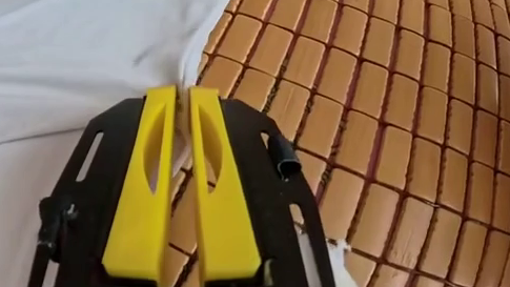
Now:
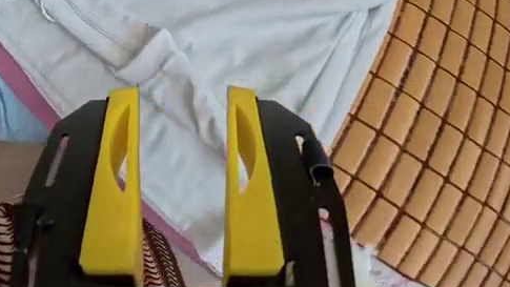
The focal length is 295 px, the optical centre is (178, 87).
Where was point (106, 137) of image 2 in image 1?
moved
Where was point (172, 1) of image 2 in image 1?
out of view
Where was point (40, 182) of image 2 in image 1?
on the gripper
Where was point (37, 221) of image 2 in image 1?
on the gripper
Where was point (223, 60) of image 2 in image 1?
out of view
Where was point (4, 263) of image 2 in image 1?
out of view
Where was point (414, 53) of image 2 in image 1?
out of view
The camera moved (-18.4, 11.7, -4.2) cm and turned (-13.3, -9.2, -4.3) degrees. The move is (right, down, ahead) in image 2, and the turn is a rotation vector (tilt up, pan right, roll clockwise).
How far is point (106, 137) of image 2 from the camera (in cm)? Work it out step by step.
In image 1: it moved, so can't triangulate
Depth ≈ 8.9 cm
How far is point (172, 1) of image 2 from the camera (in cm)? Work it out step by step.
In image 1: out of view, so can't triangulate
Depth ≈ 27.2 cm
